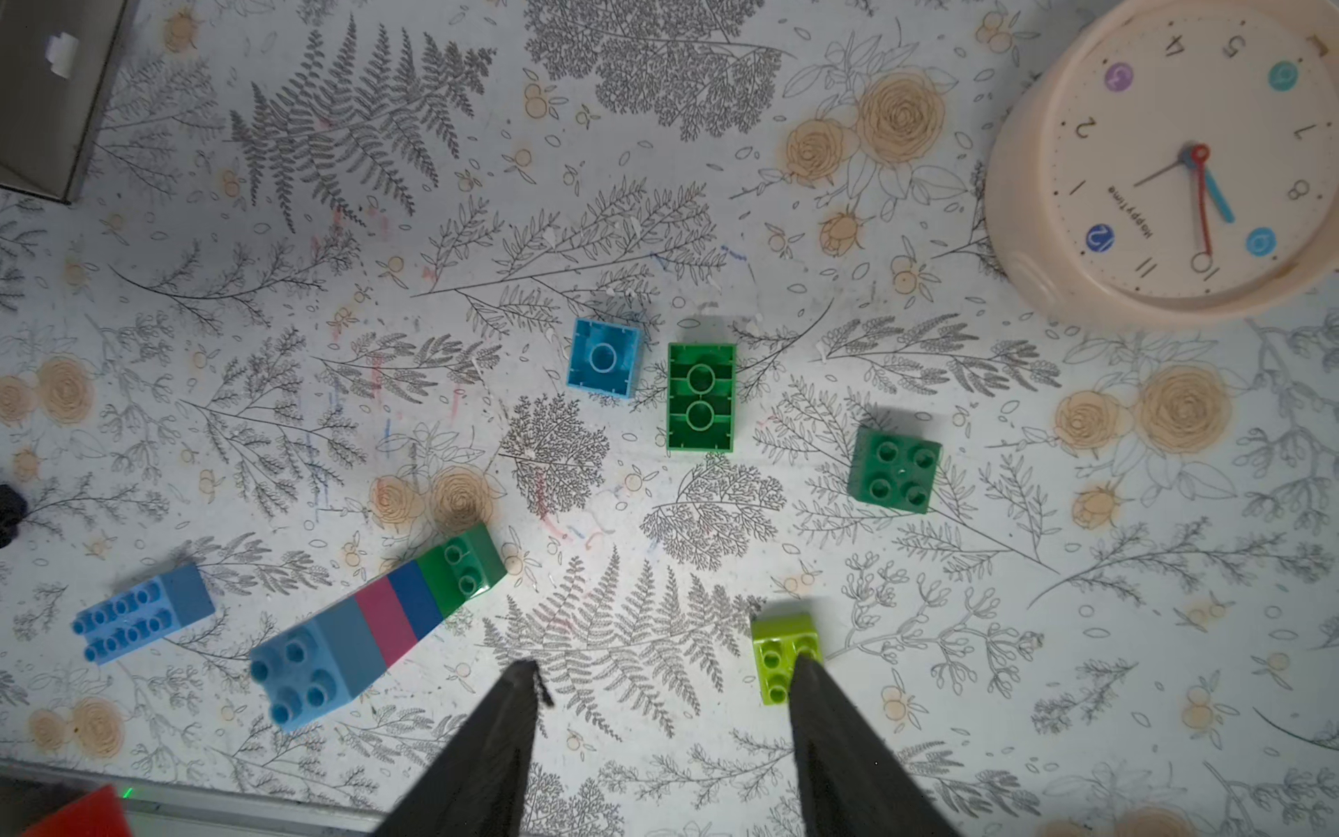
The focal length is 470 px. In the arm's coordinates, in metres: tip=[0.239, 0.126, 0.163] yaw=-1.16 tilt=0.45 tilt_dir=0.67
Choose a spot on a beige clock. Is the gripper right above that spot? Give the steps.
Beige clock: at (1164, 172)
Where the gripper would land: (701, 511)
Gap right in the image ≈ 0.186 m
Gap up in the image ≈ 0.141 m
Image right, in the arm's axes = (cos(yaw), sin(yaw)) = (cos(-1.16), sin(-1.16)) = (0.399, -0.917)
Image up, in the arm's axes = (-sin(yaw), cos(yaw)) = (0.917, 0.399)
Move = gap right × image right + gap up × image up = 0.186 × (0.399, -0.917) + 0.141 × (0.917, 0.399) = (0.204, -0.114) m
Target = tip + move = (0.239, 0.126) + (0.204, -0.114) = (0.443, 0.012) m
Distance to move = √(0.204² + (-0.114)²) = 0.234 m
Lined up (within 0.02 m)? 0.234 ≥ 0.02, so no
